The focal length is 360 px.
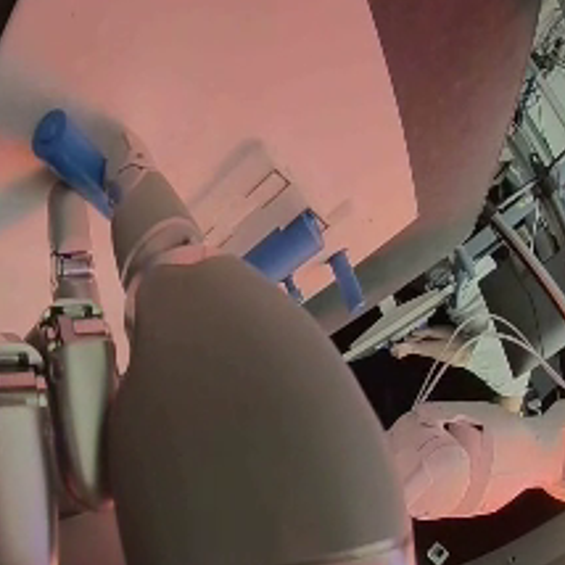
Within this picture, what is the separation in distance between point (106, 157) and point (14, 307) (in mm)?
95

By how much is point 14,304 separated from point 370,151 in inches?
8.58

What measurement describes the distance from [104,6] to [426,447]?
0.415m

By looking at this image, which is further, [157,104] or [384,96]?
[384,96]

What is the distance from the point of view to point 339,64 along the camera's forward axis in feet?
0.484

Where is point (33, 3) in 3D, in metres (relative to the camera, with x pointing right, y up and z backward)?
(-0.055, 0.057, -0.062)

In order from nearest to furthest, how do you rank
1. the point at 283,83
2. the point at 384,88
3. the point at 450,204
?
the point at 283,83
the point at 384,88
the point at 450,204

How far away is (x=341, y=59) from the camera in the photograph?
5.74 inches

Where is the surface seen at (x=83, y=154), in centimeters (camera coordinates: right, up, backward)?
(-6.0, 3.4, -9.6)

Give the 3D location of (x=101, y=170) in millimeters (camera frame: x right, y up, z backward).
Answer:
(-58, 31, -105)

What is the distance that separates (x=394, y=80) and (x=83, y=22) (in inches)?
6.12

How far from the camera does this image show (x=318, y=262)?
31.4 cm

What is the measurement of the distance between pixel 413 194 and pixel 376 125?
0.481 feet

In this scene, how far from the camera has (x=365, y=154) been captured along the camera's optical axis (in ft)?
0.726

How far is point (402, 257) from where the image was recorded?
53.0cm

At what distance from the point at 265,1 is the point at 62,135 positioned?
0.074 metres

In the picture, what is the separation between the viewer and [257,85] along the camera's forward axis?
131mm

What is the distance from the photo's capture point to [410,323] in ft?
5.714

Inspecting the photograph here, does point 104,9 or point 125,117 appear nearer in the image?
point 104,9

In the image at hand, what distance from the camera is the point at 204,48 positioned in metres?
0.105

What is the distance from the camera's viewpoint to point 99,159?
0.340 ft

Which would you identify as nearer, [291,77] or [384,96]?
[291,77]

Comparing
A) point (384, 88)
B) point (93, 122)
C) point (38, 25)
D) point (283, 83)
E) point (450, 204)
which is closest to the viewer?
point (38, 25)
